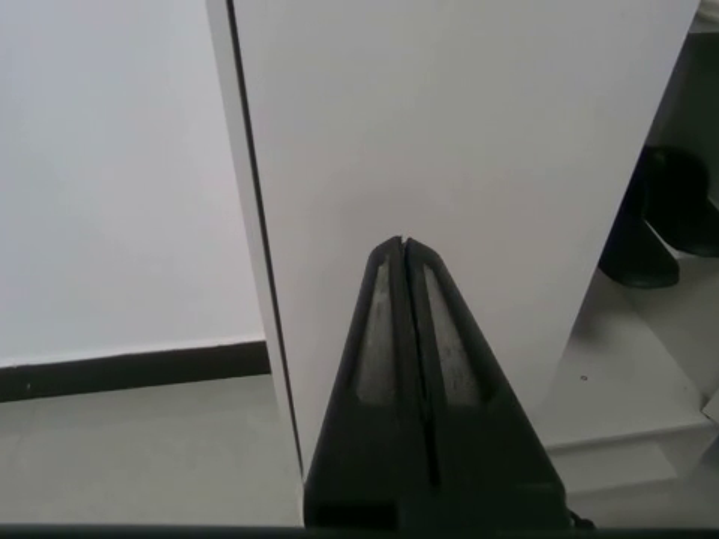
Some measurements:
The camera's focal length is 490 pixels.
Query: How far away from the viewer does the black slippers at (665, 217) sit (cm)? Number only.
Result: 56.7
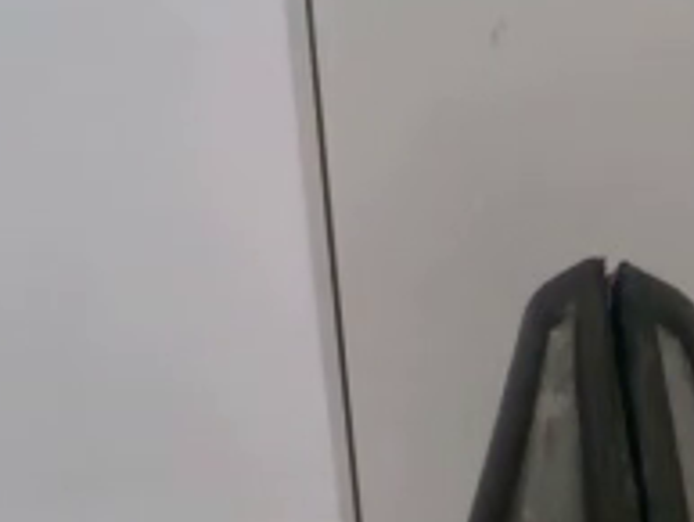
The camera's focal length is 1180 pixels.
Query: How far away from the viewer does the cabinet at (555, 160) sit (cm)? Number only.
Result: 67.9
